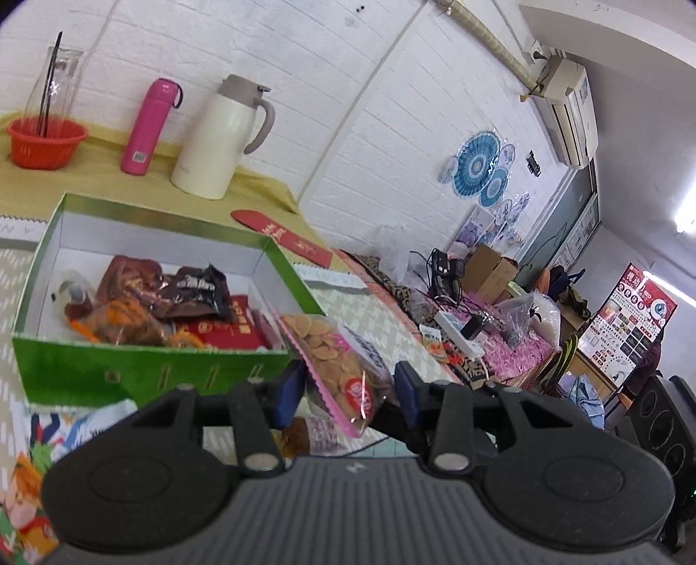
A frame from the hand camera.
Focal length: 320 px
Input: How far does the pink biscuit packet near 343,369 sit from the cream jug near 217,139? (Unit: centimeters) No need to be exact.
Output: 58 cm
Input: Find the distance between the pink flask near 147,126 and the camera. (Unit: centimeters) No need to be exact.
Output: 47 cm
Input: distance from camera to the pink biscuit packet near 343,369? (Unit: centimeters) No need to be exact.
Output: 15 cm
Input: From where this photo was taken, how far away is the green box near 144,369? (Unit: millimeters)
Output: 173 mm
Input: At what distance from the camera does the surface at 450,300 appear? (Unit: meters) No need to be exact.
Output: 1.23 m
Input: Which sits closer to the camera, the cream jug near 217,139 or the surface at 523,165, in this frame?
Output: the cream jug near 217,139
